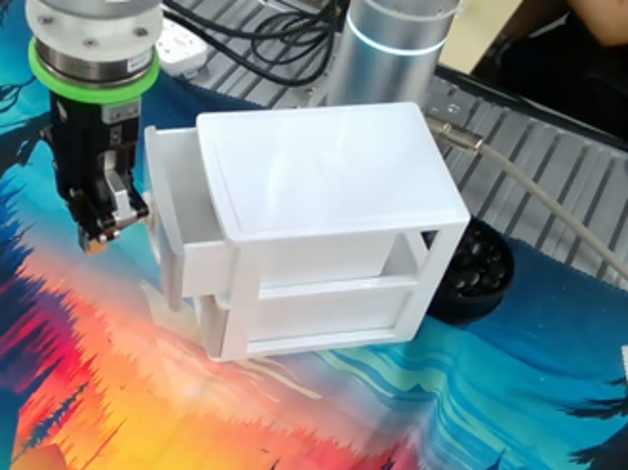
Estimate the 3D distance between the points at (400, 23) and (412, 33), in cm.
1.9
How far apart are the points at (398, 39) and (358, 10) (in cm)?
6.1
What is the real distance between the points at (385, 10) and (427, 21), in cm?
5.0
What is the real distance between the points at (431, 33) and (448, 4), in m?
0.04
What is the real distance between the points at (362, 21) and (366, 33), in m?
0.01
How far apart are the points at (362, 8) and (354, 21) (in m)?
0.03
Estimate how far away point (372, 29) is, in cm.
102.2
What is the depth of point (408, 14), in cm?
98.6
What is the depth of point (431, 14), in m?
0.99
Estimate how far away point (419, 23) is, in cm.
99.6
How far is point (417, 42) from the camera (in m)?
1.02
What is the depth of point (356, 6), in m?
1.03
